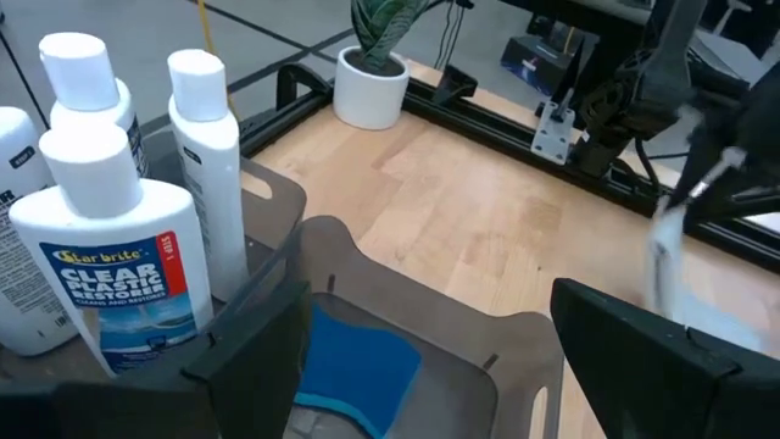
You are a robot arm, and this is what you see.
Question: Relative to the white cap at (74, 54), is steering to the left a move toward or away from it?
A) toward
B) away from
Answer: A

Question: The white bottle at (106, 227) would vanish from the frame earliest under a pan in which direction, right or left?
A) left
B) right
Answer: B

